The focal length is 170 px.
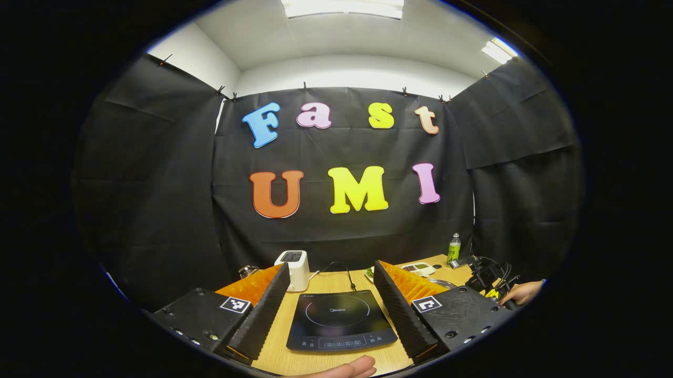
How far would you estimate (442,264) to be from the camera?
659 millimetres

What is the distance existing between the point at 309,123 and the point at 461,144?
3.904 feet

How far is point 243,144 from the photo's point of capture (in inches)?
35.24

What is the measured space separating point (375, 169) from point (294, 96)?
83.0 centimetres

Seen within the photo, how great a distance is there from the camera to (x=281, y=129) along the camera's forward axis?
3.127 ft

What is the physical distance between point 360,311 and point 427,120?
140.0 centimetres

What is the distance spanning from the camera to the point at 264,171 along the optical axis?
897 mm

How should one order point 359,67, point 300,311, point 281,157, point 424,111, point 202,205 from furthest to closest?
point 359,67 > point 424,111 > point 281,157 > point 202,205 > point 300,311

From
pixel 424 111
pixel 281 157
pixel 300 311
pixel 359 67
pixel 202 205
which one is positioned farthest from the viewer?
pixel 359 67

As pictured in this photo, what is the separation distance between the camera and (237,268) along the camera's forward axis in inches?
30.59

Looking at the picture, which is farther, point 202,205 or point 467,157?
point 467,157

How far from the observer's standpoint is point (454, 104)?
1025mm

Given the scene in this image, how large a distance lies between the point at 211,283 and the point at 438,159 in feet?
5.42

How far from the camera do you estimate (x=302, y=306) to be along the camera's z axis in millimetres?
409

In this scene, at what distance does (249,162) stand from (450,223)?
1.35m

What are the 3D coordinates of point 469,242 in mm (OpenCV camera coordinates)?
(927, 402, 827)

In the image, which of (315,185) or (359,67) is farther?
(359,67)

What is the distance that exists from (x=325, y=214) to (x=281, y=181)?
1.045 feet

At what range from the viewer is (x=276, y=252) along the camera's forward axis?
2.725 ft

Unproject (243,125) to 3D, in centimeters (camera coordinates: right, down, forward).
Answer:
(-60.8, -50.0, 91.3)

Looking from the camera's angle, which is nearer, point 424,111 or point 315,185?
point 315,185

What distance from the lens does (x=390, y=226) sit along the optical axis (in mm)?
910

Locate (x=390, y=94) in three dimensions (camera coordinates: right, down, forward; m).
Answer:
(0.441, -0.878, 1.070)
